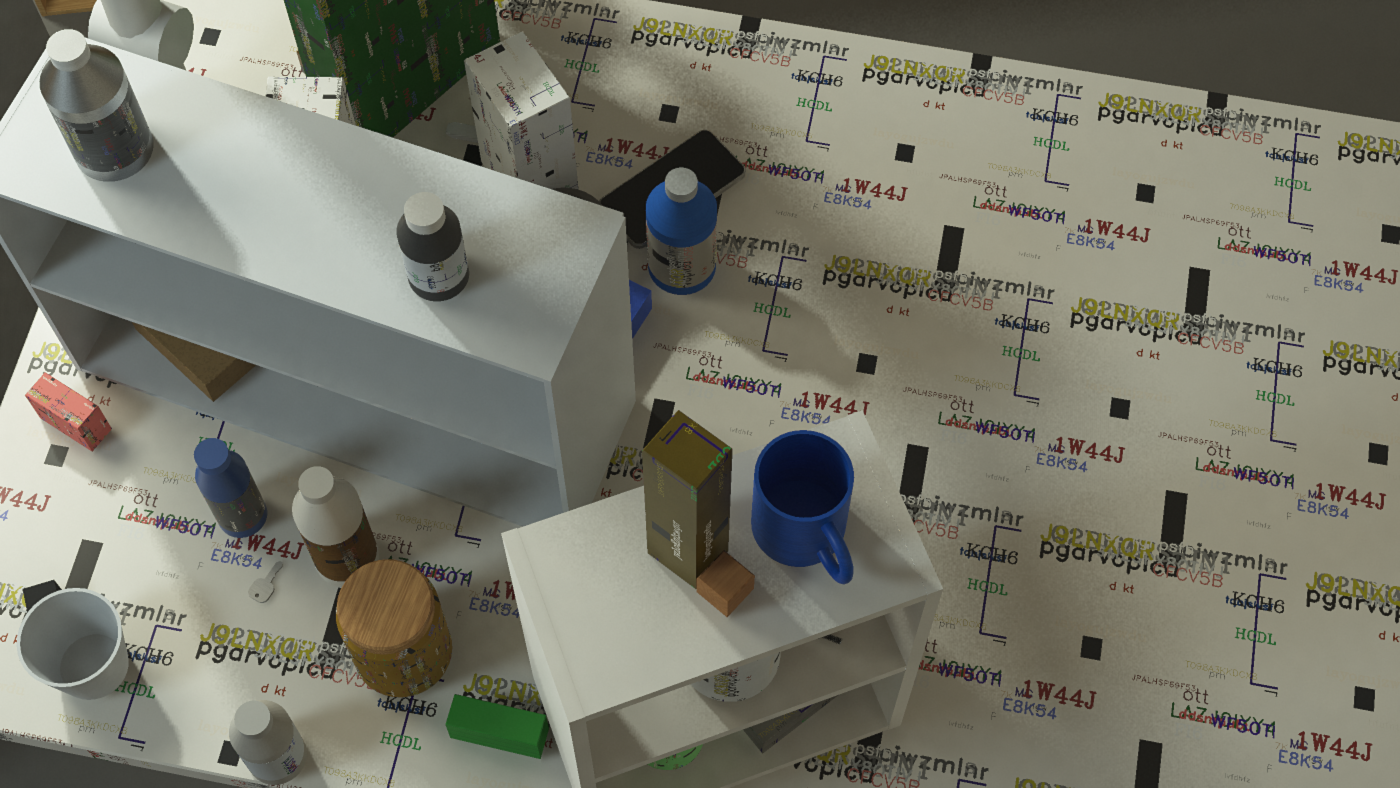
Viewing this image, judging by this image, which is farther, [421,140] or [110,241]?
[421,140]

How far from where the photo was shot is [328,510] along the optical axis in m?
1.760

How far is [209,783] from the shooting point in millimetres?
2420

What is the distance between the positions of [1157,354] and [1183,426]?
7.9cm

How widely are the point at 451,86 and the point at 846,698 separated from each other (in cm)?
76.8

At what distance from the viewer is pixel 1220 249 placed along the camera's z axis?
6.716 feet

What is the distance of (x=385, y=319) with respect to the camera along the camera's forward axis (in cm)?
162.2

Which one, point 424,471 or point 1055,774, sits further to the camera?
point 424,471

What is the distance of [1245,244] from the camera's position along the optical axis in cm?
205.0

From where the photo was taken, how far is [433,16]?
2012 mm

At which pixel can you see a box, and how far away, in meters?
[68, 411], 1.907 meters

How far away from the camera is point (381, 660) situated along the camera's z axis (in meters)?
1.744

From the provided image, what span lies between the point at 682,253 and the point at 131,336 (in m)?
0.544

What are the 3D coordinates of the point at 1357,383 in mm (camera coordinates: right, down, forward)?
(637, -10, 1982)

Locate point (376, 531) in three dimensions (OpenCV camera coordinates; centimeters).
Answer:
(-30.2, 12.8, 191.1)

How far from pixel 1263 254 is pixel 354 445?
91.6 cm

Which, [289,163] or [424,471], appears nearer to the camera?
[289,163]

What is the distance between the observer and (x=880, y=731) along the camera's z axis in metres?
1.826
